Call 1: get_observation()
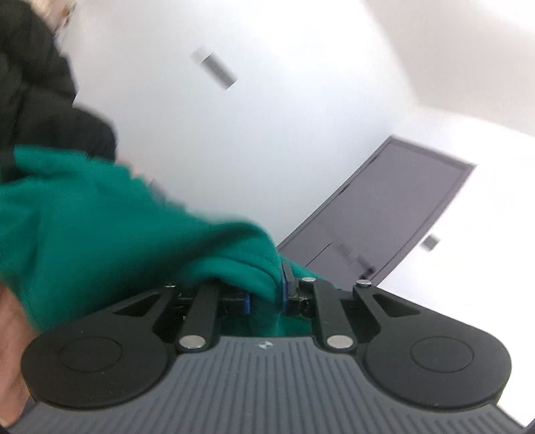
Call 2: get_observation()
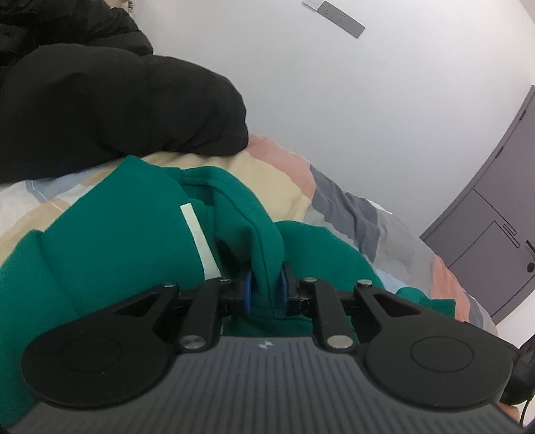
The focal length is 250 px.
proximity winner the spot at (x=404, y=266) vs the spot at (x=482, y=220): spot at (x=404, y=266)
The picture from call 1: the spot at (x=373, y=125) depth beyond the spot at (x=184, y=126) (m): 0.46
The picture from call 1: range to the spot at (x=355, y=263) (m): 1.58
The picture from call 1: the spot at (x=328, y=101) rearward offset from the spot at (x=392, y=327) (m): 1.69
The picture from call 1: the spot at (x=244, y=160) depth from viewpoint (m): 1.75
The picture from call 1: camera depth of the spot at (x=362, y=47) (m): 1.59
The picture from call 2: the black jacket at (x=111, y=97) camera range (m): 0.17
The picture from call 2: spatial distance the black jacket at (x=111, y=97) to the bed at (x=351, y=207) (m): 0.39
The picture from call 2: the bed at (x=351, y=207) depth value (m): 0.42
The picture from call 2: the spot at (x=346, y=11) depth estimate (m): 0.94
